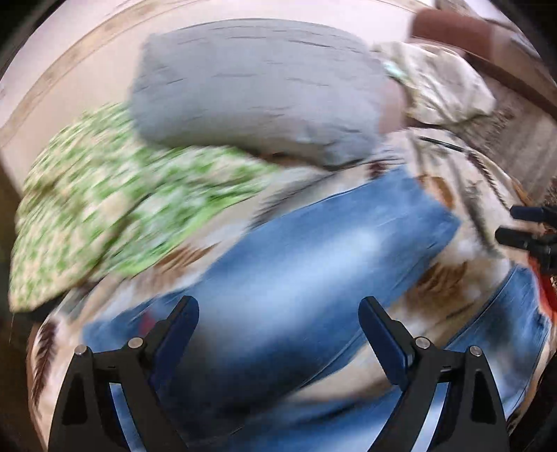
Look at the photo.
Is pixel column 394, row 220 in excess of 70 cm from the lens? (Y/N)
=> N
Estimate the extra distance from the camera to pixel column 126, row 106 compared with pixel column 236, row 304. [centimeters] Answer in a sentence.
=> Pixel column 126, row 106 is farther from the camera than pixel column 236, row 304 by 12.8 cm.
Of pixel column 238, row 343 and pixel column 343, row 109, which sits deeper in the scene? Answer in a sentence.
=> Comparing pixel column 343, row 109 and pixel column 238, row 343, the more distant object is pixel column 343, row 109.
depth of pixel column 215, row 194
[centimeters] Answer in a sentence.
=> The z-distance from the camera to pixel column 215, row 194 is 34.7 cm.
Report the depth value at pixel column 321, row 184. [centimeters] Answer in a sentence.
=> The camera sees pixel column 321, row 184 at a depth of 35.3 cm.
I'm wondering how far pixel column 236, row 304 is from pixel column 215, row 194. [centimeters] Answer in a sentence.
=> From pixel column 215, row 194 to pixel column 236, row 304 it is 20.9 cm.
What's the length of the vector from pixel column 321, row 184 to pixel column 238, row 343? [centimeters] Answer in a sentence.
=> The estimated distance from pixel column 238, row 343 to pixel column 321, row 184 is 27.6 cm.
